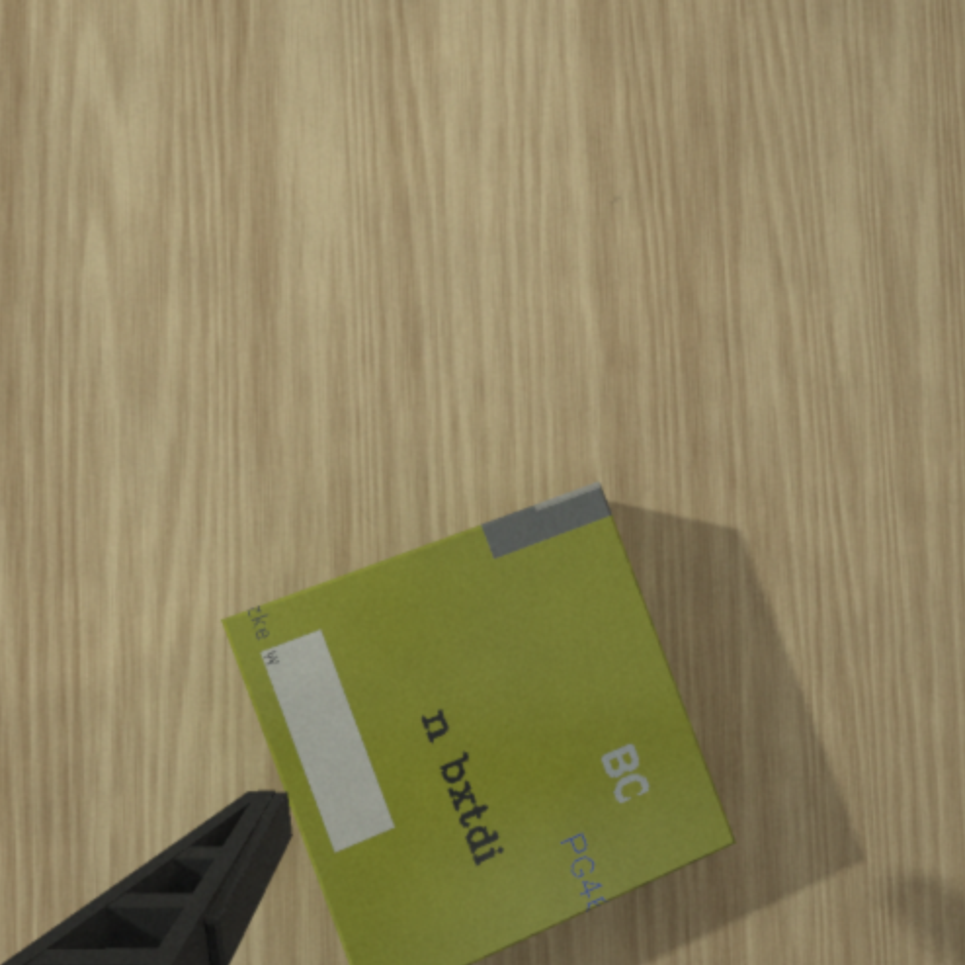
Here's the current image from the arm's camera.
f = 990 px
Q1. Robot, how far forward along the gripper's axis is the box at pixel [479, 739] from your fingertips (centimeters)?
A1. 5.9 centimetres

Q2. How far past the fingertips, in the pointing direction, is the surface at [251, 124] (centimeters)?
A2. 12.2 centimetres

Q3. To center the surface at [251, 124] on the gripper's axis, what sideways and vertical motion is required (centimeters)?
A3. 8.7 centimetres left, 10.2 centimetres up

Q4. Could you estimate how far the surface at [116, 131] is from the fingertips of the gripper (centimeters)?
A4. 19.2 centimetres

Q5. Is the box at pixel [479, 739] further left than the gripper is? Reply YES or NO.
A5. YES

